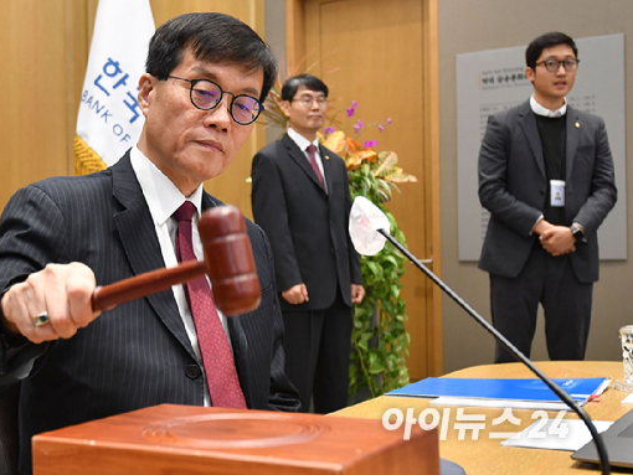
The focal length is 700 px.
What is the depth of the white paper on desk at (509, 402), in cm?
122.5
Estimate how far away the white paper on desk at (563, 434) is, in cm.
98.5
